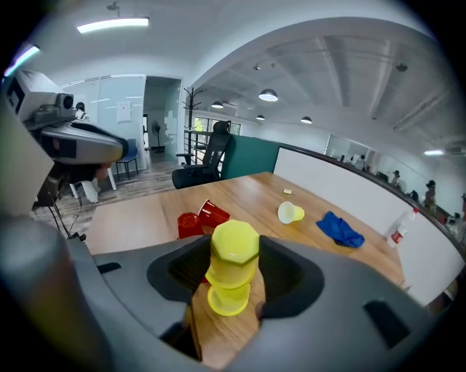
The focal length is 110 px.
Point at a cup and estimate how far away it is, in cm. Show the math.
Location: (290, 212)
Edges: (278, 208), (300, 219)
Size in pixels = sqrt((300 - 278)^2 + (219 - 208)^2) = 25 px
True size ≈ 8.2 cm
Depth = focal length * true size / size in pixels = 110 * 8.2 / 25 = 36.1 cm
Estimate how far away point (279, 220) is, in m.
0.361
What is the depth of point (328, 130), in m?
3.787
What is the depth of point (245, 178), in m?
0.656
